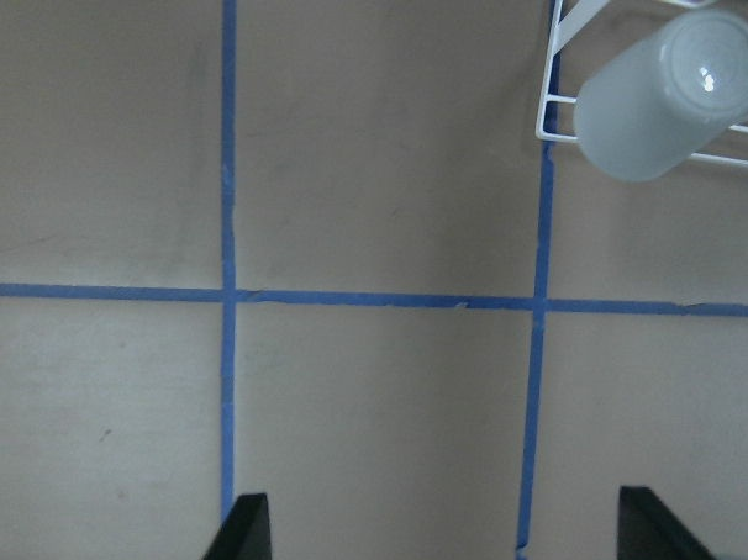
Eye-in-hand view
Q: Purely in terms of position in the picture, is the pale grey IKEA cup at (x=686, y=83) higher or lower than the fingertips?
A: higher
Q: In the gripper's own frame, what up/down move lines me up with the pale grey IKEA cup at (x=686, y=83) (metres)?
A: up: 0.145m
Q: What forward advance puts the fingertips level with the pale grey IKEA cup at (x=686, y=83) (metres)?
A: 0.125m
